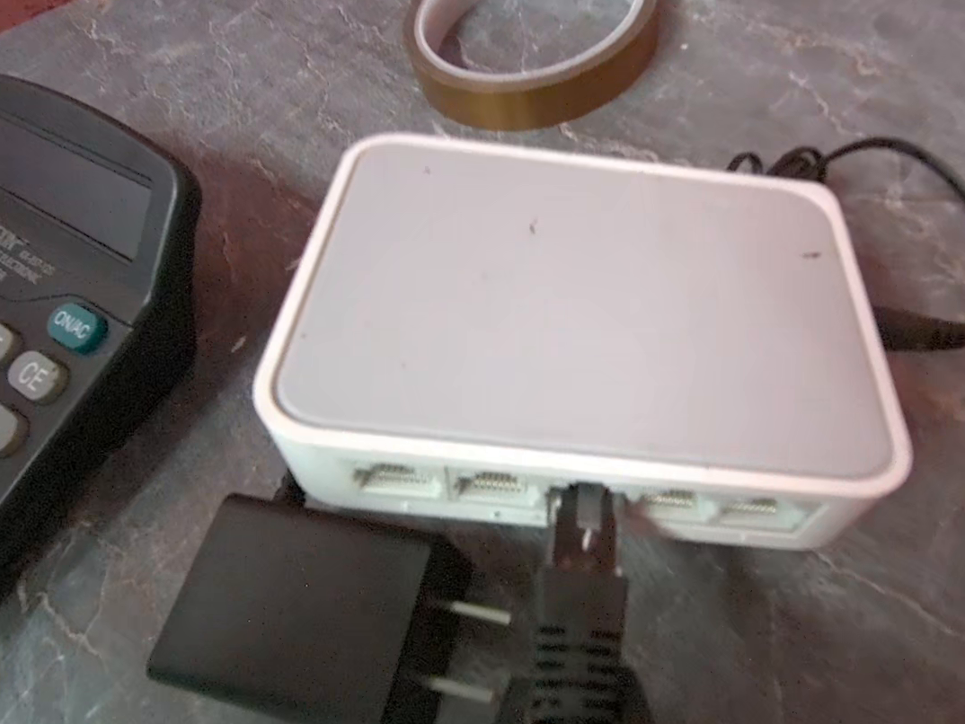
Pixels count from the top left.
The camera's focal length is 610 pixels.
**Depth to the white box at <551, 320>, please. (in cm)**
The camera is 10.7 cm from the white box at <551, 320>.

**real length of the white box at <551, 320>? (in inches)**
Approximately 4.1 in.

